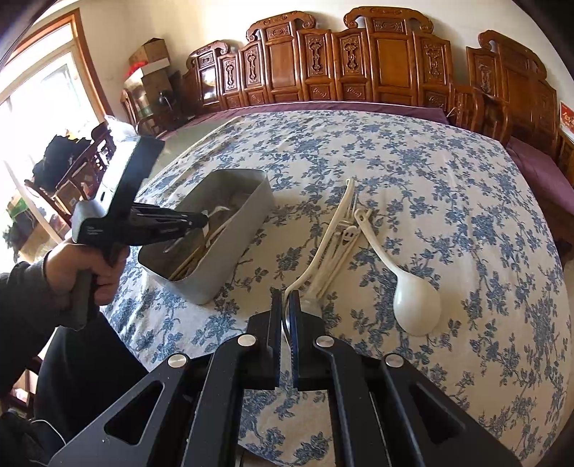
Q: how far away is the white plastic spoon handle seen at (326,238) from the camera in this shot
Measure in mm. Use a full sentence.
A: Relative to the camera, the white plastic spoon handle seen at (326,238) sits at a depth of 273 mm.
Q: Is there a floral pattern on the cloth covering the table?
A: Yes, there is.
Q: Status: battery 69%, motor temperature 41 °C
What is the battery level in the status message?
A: 69%
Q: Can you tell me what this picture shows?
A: It shows a table with a flower-patterned cloth, holding a grey bin and several pale utensils, with a black gripper reaching in from the bottom and a person's hand holding a device on the left.
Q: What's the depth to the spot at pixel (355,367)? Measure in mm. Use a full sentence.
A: Relative to the camera, the spot at pixel (355,367) sits at a depth of 62 mm.
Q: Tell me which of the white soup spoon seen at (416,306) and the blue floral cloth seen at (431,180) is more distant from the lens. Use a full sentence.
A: In terms of distance to the camera, between the white soup spoon seen at (416,306) and the blue floral cloth seen at (431,180) the larger belongs to the blue floral cloth.
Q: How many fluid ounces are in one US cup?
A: 8 fluid ounces
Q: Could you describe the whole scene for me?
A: A large table covered in a blue and white floral cloth stands in a bright room, with carved wooden bench seating behind it and a window on the left. A grey bin with utensils inside sits on the table, and more pale utensils, including a big spoon, lie beside it. A black gripper points in from the bottom edge, while a person in dark sleeves holds a black device on the left.
